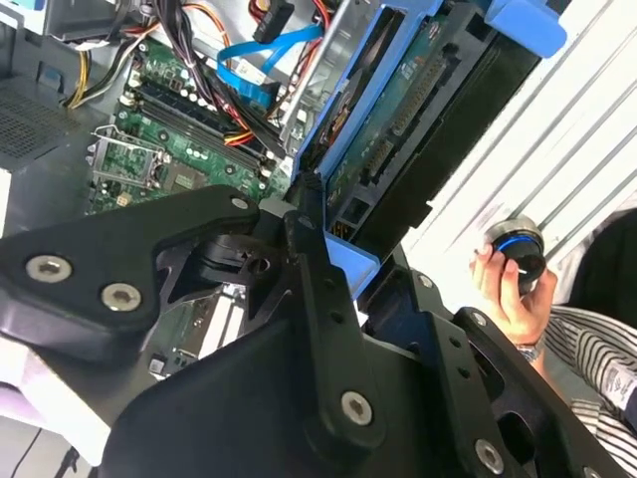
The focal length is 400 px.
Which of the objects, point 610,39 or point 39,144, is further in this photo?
point 610,39

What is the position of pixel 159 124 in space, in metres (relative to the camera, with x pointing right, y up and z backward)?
(-0.160, 0.115, -0.402)

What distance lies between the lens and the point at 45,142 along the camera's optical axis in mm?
327

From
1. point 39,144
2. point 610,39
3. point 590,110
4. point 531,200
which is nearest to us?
point 39,144

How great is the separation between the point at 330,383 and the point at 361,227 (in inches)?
2.70

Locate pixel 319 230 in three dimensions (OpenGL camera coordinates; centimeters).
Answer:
(0.1, 0.2, -11.7)

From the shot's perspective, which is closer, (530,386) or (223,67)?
(530,386)

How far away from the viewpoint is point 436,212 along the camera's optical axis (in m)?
0.47

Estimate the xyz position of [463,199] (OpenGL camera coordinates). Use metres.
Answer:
(0.171, 0.044, -0.461)

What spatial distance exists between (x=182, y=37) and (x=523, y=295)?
450 mm

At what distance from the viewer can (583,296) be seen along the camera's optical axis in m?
0.71

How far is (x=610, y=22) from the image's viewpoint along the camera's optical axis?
1.191 ft

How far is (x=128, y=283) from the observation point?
2.68 inches

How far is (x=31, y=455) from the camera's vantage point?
3.989 ft

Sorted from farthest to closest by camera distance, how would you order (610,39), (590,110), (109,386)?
(590,110), (610,39), (109,386)

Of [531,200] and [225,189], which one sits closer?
[225,189]

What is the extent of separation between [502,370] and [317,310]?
0.06 m

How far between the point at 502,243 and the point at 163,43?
1.373ft

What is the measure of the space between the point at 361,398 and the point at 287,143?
9.19 inches

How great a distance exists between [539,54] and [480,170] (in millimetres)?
375

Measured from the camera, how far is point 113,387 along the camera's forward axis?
0.204ft

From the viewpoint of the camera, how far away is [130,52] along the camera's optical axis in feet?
1.20

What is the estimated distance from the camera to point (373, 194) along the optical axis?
0.12 meters
